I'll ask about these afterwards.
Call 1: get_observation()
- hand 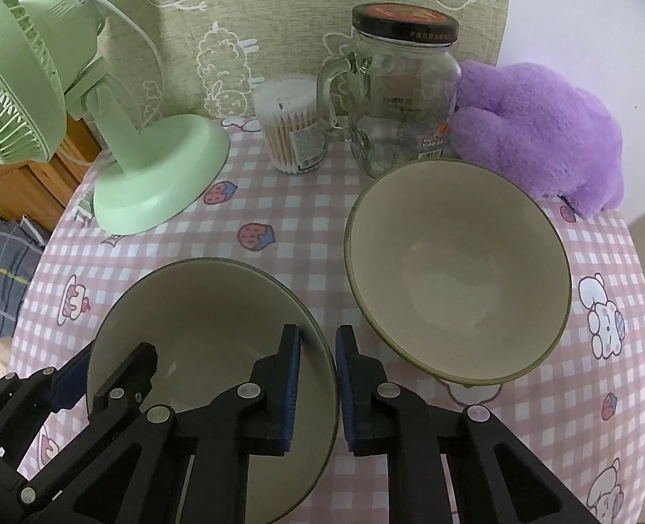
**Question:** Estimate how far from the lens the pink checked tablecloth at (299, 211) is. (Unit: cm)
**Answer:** 23 centimetres.

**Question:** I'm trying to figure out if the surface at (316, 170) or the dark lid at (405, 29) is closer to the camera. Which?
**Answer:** The dark lid at (405, 29).

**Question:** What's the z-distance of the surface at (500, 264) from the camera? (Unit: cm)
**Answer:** 16 centimetres.

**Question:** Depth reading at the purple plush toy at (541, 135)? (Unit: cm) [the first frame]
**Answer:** 18 centimetres.

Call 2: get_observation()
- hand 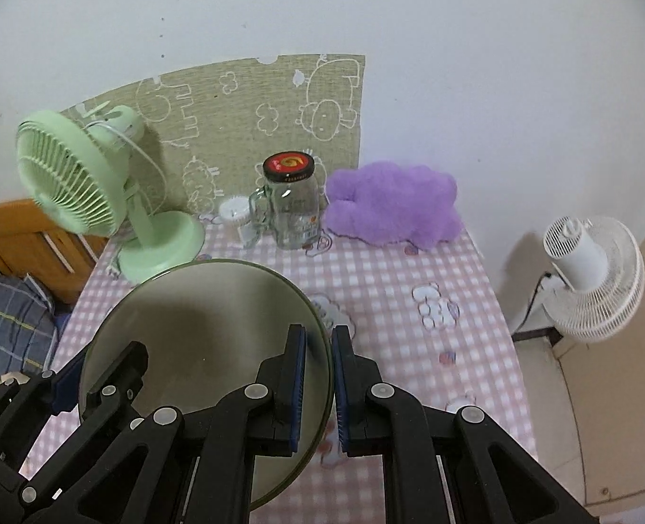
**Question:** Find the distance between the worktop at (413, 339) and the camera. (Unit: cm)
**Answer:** 36 centimetres.

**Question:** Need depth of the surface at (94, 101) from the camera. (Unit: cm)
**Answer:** 34 centimetres.

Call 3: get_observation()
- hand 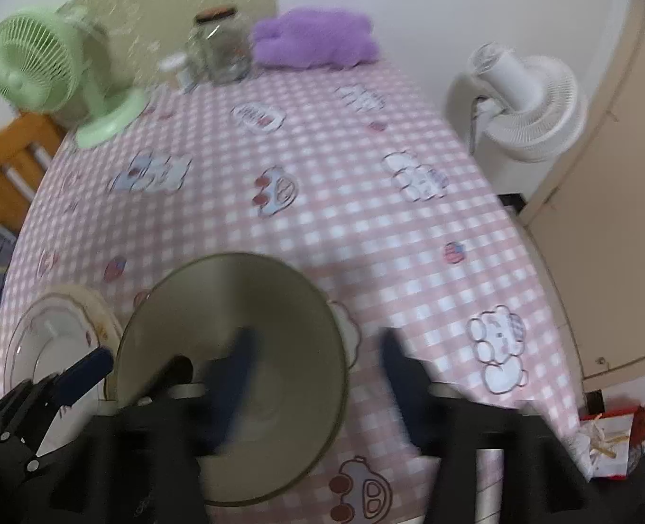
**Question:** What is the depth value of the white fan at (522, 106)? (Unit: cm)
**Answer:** 44 centimetres.

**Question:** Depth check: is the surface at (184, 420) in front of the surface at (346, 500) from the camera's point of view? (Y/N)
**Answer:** Y.

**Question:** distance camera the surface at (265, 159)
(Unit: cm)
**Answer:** 32 centimetres.

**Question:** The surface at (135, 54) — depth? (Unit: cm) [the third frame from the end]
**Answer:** 22 centimetres.

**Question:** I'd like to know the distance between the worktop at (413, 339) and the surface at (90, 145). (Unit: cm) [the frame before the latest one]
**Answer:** 45 centimetres.

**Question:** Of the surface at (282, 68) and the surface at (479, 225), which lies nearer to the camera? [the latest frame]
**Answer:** The surface at (479, 225).

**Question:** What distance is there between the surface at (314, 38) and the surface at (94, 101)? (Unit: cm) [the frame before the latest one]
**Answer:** 39 centimetres.

